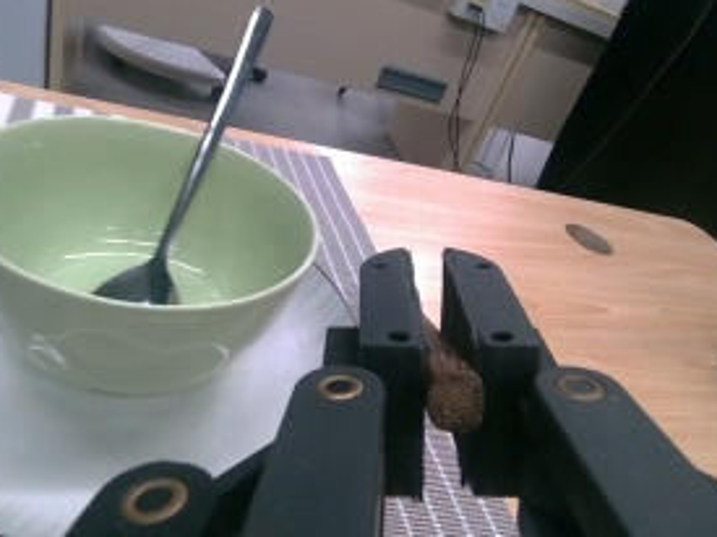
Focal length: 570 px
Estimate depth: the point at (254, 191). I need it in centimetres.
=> 24.9 centimetres
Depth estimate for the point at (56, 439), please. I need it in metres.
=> 0.187 metres
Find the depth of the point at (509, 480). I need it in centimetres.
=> 8.2 centimetres
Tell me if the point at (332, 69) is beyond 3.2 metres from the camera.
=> no
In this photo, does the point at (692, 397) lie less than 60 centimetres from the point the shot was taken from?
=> yes
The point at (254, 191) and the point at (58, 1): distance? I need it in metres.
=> 1.274 metres
